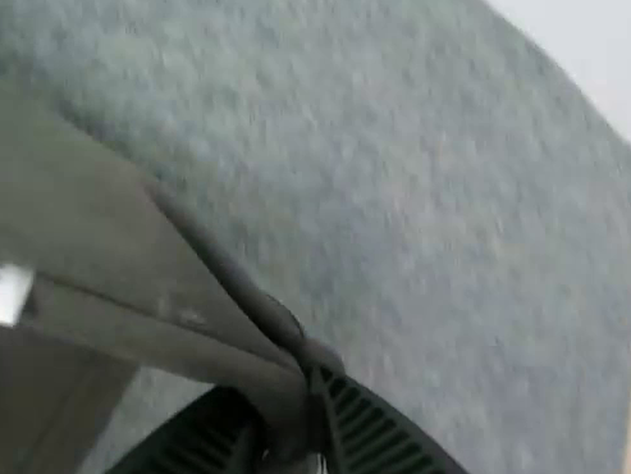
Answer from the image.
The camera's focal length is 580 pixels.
**Question:** From where this photo was taken, how far away is the point at (65,48)?
A) 26.9 centimeters
B) 124.7 centimeters
C) 57.9 centimeters
D) 268.2 centimeters
**Answer:** A

**Question:** For the point at (478,131) and the point at (186,36), which is farther from the camera?
A) the point at (186,36)
B) the point at (478,131)
**Answer:** B

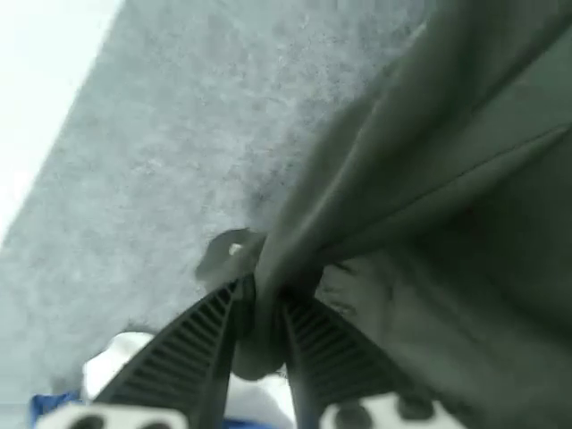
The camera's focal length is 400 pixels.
**Question:** From where this photo was taken, how far away is the point at (262,101)?
A) 22.8 centimeters
B) 61.8 centimeters
C) 37.5 centimeters
**Answer:** A

**Question:** For the point at (285,132) and the point at (62,207), which is farther from the camera?
A) the point at (285,132)
B) the point at (62,207)
**Answer:** B

